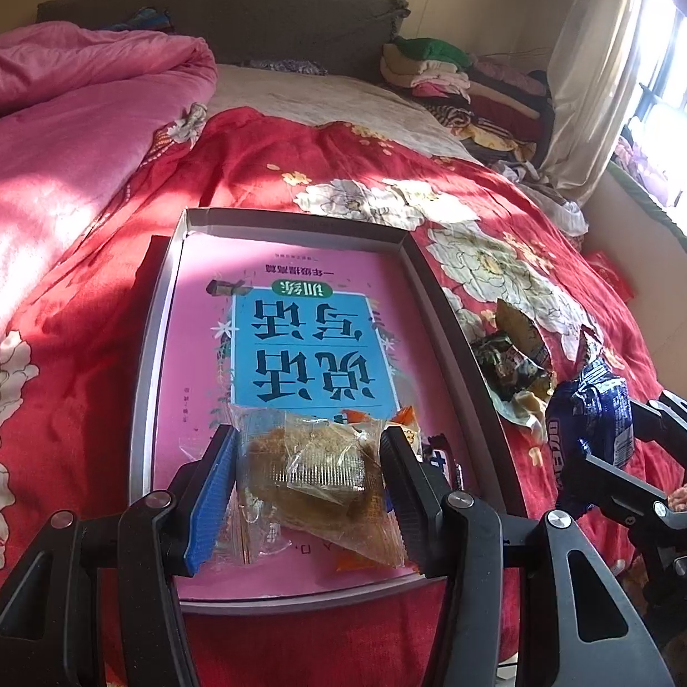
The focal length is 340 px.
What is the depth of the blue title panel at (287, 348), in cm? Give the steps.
Actual span ≈ 11.7 cm
Edge pixels: (229, 347), (384, 351)
Span in the image = √((384 − 229)² + (351 − 347)²) = 155 px
Depth = focal length × actual span / span in the image = 340 × 11.7 / 155 = 25.7 cm
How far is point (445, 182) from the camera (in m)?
0.545
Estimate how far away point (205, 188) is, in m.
0.358
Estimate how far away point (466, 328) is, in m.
0.300
